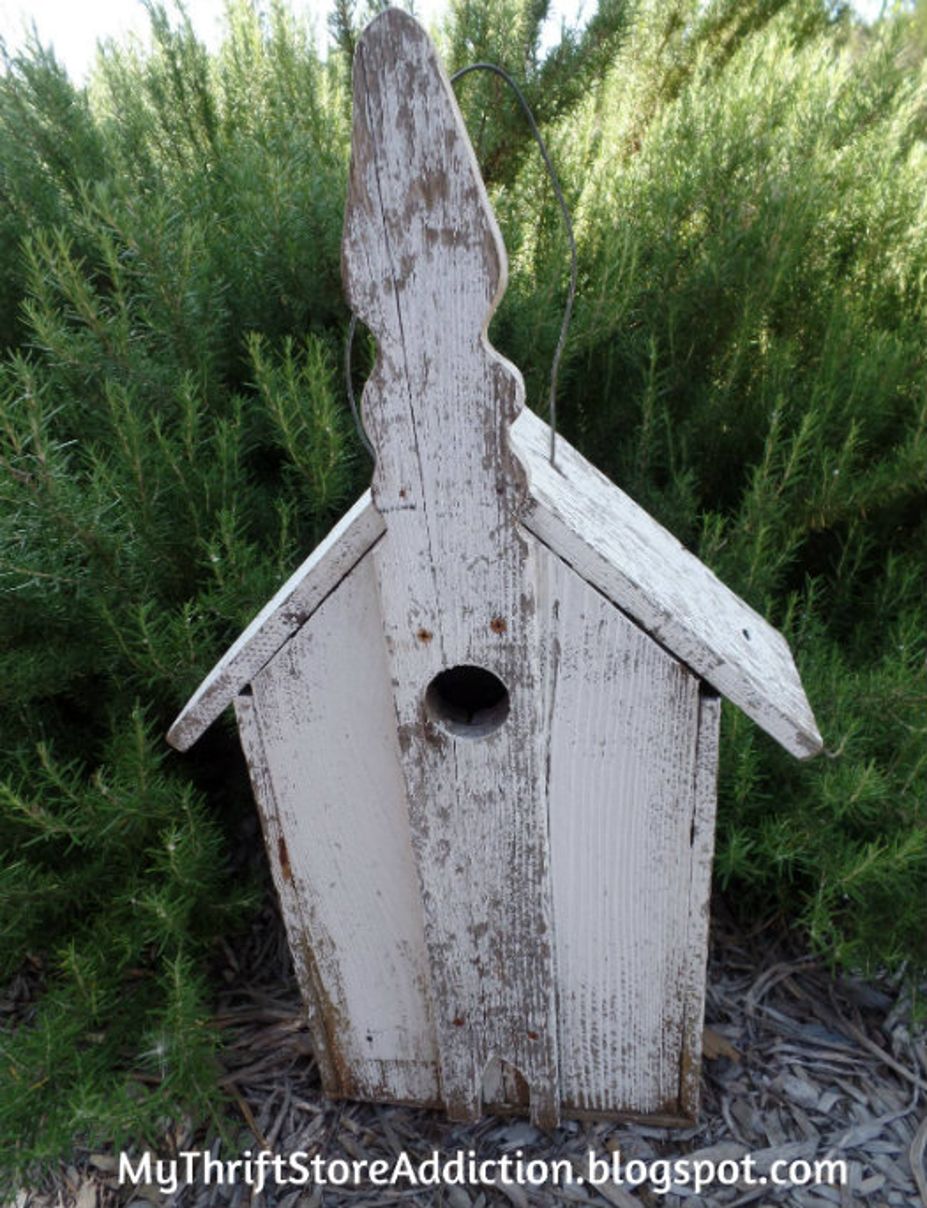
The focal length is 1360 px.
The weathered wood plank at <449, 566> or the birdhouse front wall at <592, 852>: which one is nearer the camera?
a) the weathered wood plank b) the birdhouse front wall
a) the weathered wood plank
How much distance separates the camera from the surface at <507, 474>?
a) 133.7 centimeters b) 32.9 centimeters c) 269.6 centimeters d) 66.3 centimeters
d) 66.3 centimeters
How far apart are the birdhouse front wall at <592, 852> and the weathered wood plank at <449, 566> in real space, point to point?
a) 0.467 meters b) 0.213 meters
b) 0.213 meters
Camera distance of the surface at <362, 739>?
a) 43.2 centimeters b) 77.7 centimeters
b) 77.7 centimeters
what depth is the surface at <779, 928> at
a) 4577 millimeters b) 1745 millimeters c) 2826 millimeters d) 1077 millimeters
d) 1077 millimeters
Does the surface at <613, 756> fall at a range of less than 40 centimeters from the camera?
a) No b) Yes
a) No
